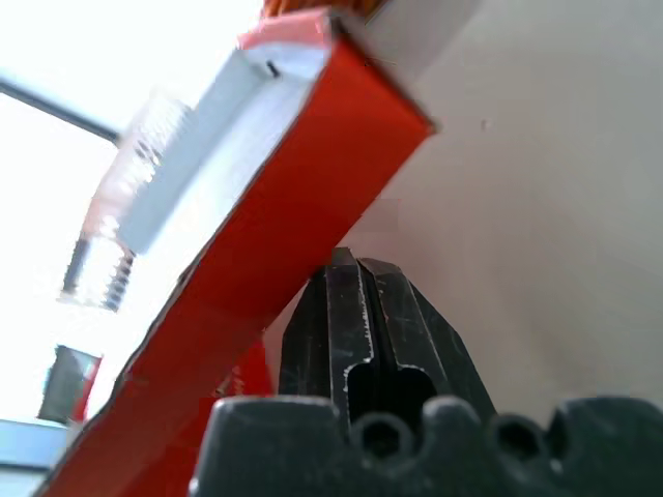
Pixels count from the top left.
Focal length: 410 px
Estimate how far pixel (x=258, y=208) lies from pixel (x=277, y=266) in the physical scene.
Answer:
roughly 12mm
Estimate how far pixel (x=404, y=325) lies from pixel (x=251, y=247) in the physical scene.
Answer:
roughly 28mm
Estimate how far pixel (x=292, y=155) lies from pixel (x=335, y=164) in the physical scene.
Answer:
roughly 7mm
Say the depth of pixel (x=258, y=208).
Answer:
About 67mm from the camera.
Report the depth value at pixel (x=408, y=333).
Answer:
Close to 65mm.
